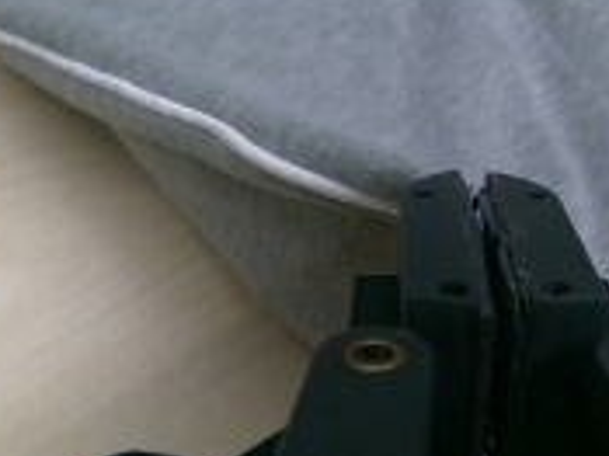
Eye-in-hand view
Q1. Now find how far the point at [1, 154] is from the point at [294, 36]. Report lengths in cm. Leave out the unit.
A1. 8.5

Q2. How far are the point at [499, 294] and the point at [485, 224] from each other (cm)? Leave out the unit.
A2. 2.6

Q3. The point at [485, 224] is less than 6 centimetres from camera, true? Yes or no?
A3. No

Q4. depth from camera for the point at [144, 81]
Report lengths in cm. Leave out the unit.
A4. 19.1

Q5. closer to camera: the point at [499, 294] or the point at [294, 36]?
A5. point at [499, 294]

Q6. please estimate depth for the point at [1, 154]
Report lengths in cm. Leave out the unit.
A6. 19.8

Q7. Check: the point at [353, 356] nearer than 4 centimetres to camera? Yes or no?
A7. No

